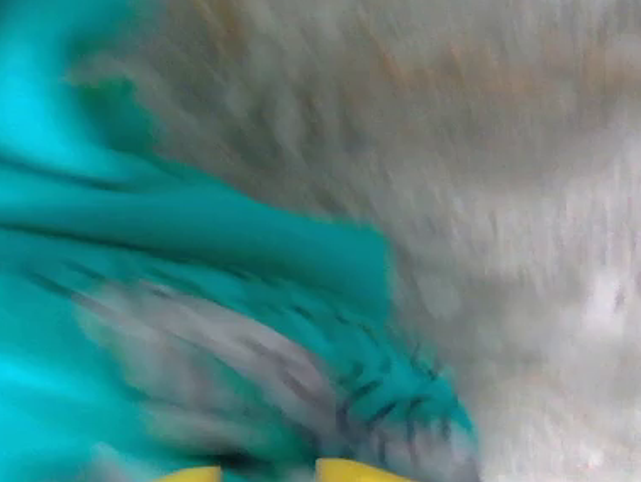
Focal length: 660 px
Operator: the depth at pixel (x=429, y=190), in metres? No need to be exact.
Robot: 0.21
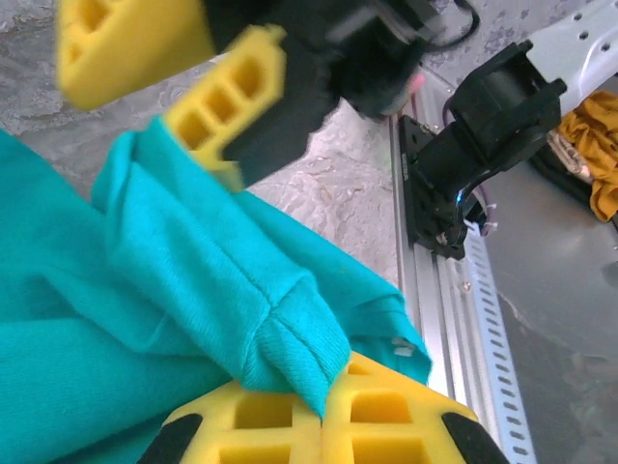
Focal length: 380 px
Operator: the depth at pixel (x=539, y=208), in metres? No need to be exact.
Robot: 0.59
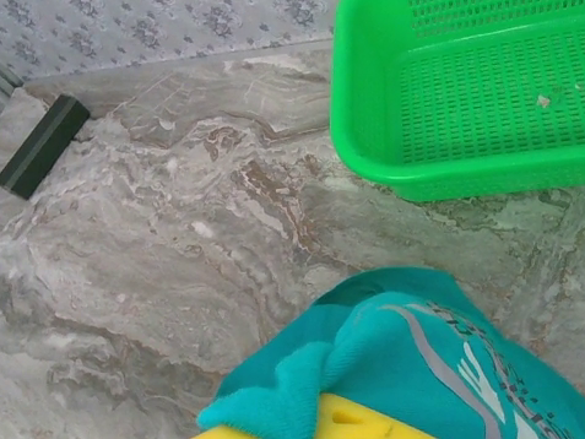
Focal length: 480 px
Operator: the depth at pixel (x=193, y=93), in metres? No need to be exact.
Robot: 0.64
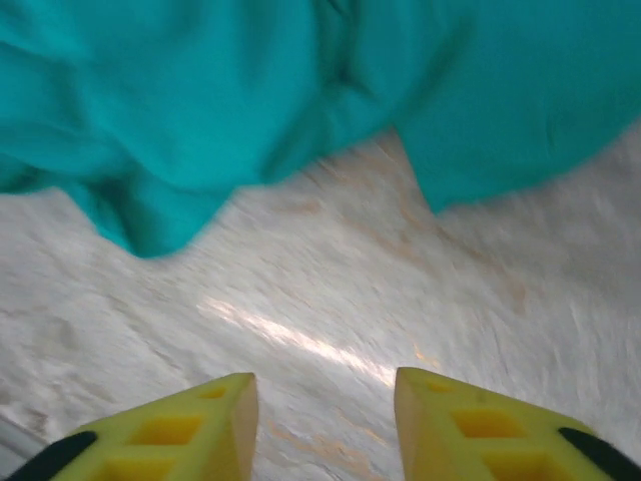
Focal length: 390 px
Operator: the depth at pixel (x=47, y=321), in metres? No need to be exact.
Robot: 0.24
